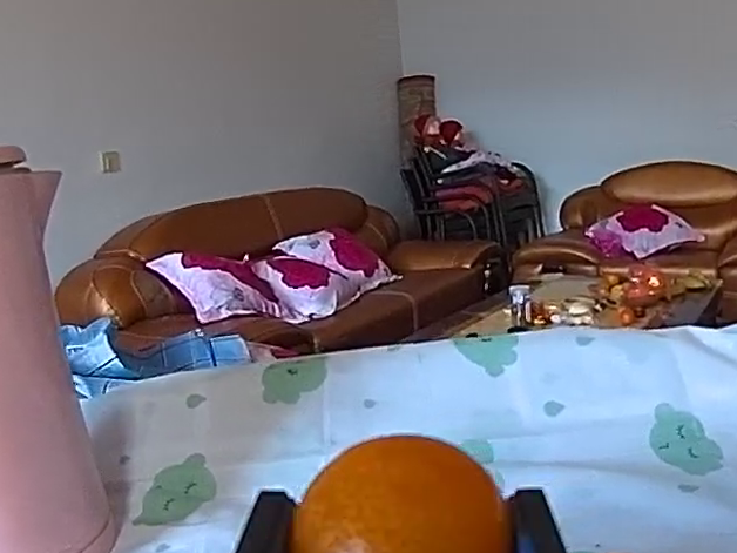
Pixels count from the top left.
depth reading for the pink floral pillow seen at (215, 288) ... 247.0 cm.
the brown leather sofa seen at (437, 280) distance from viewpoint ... 336.7 cm.
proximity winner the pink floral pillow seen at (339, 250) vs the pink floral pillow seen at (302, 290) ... The pink floral pillow seen at (302, 290).
